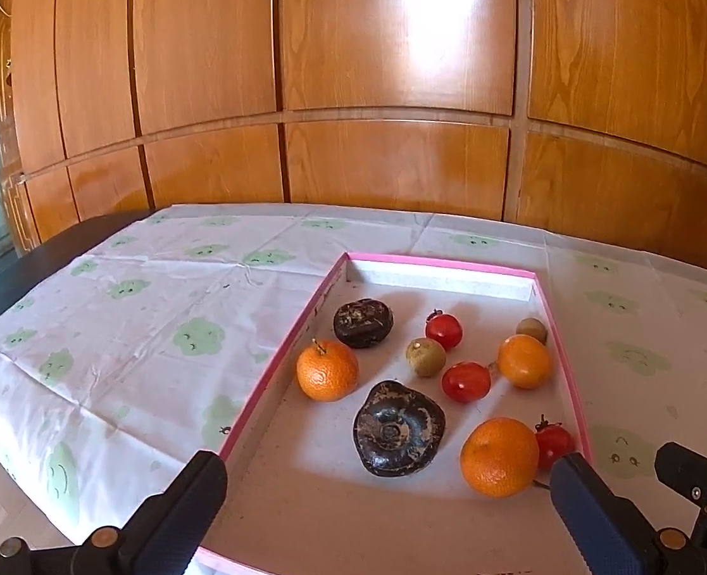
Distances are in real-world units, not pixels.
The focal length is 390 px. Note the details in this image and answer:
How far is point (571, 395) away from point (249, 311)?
281 mm

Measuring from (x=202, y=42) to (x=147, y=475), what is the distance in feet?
2.378

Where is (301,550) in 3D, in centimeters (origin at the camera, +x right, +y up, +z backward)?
(-2.8, -12.6, -15.6)

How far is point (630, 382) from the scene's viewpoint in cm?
25.1

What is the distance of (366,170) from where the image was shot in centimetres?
62.1

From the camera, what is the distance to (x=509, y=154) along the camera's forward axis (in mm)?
535

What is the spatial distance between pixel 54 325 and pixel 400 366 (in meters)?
0.418

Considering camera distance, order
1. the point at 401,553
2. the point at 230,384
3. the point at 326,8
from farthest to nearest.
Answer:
the point at 326,8 → the point at 230,384 → the point at 401,553

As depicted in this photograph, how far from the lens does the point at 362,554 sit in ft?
0.504

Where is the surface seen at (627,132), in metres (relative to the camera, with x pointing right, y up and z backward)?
(0.389, 0.245, -0.434)

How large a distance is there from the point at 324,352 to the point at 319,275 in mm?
183

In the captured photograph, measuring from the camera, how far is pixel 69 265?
1.806ft

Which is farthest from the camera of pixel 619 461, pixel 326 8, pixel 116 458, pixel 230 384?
pixel 326 8

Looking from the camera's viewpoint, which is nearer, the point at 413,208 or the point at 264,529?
the point at 264,529

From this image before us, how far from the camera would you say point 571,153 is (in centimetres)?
48.9

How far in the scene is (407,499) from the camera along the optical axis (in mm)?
180

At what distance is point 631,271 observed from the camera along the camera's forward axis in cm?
42.1

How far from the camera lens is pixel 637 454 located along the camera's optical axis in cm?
18.9

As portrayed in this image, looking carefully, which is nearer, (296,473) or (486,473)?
(486,473)

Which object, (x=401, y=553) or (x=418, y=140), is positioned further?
(x=418, y=140)

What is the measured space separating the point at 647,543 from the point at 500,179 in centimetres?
57.1

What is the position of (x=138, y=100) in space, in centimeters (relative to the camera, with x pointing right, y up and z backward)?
(-48.0, 42.9, -70.1)

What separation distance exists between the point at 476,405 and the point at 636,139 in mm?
491
